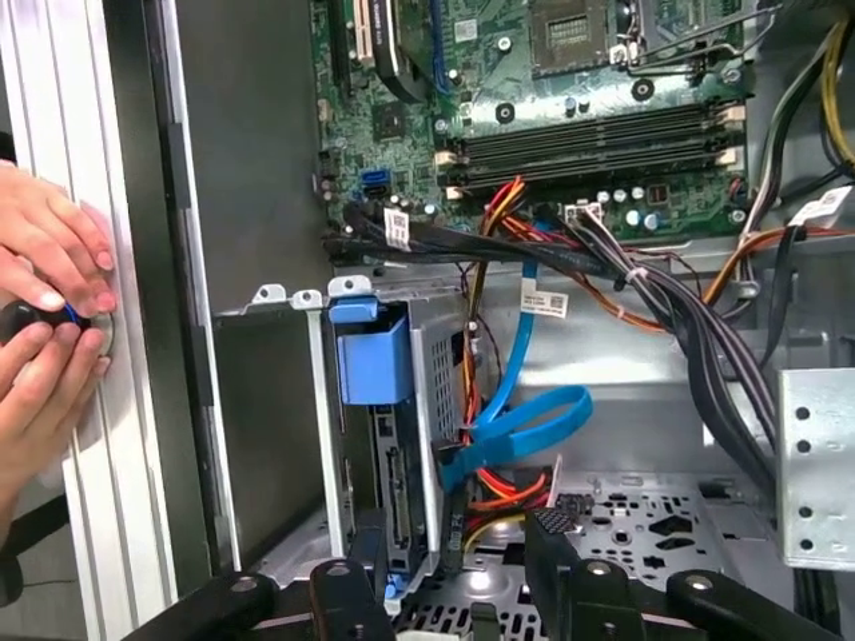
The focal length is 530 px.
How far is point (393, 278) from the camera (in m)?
0.350
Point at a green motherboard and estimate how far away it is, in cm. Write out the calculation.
Pixel: (532, 87)
Opposite edges: (319, 120), (743, 120)
Span in the image = 743 − 319 = 424 px
Physical span ≈ 24.1 cm
Distance = focal length × physical span / span in the image = 530 × 24.1 / 424 = 30.1 cm
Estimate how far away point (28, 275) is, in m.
0.371
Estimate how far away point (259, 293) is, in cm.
20.6
